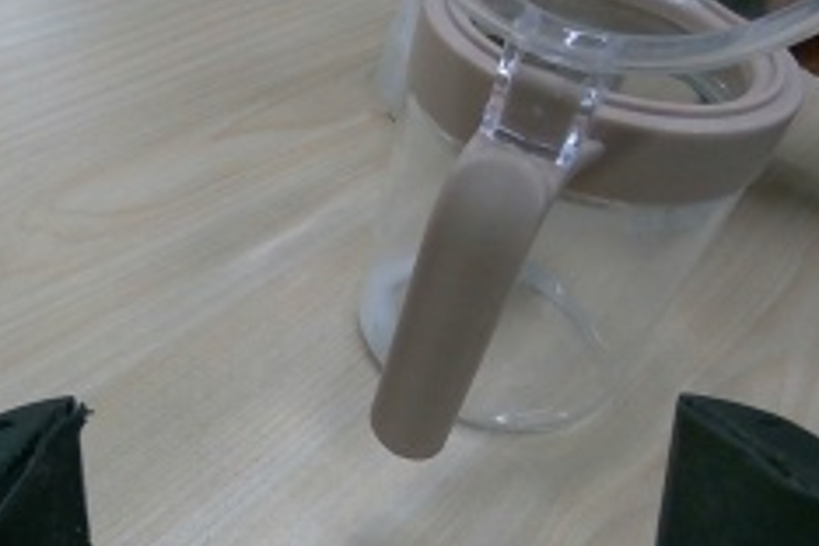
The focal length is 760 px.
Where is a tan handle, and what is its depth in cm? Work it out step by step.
Pixel: (502, 183)
Opposite edges: (414, 280), (497, 318)
Span in pixels = √((497 - 414)² + (318 - 280)²) = 91 px
True span ≈ 1.6 cm
Depth = focal length × true span / span in pixels = 760 × 1.6 / 91 = 13.4 cm
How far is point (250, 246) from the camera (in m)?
0.242
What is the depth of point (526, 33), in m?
0.118
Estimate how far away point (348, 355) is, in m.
0.216
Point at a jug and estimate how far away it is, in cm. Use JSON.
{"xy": [600, 89], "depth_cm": 11.9}
